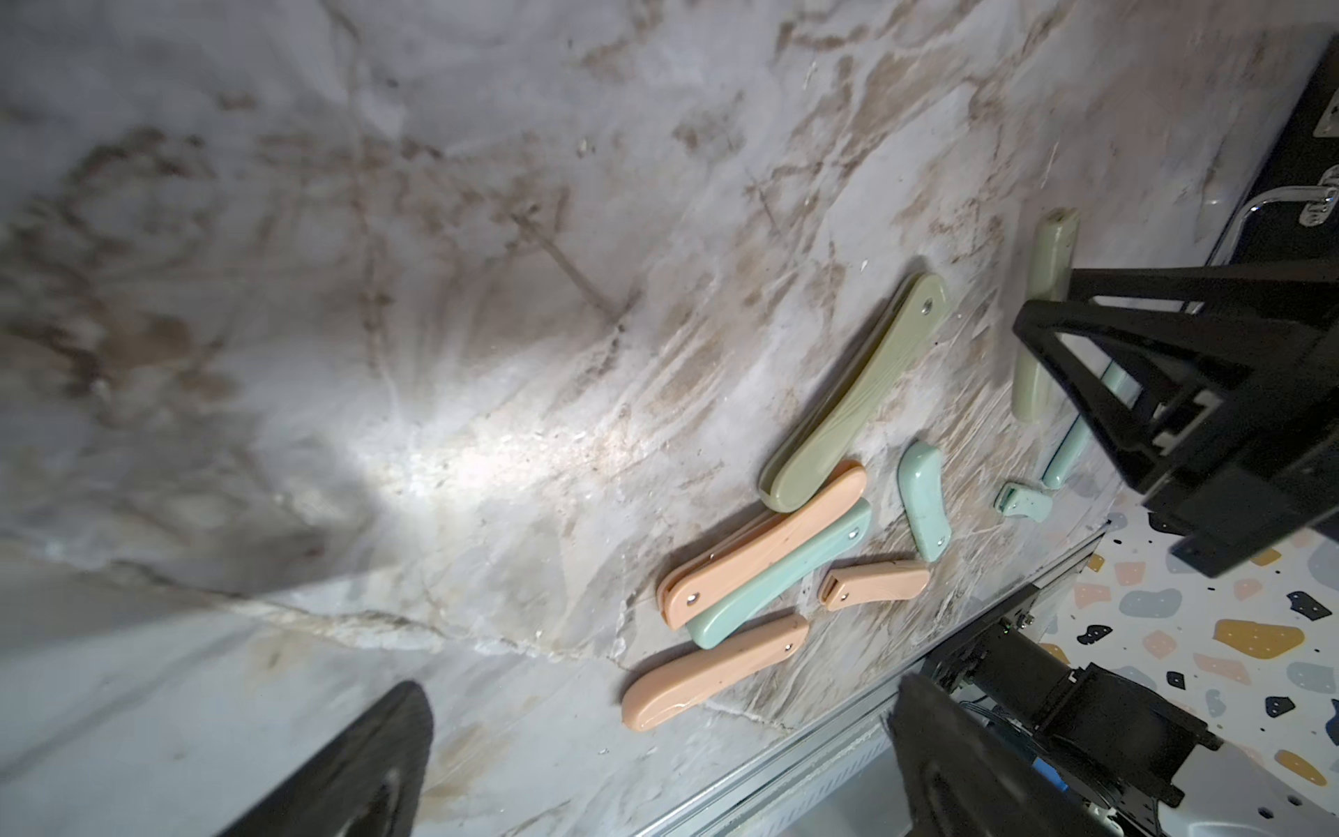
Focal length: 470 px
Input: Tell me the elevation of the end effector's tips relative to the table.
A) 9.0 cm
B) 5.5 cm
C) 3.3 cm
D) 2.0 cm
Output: B
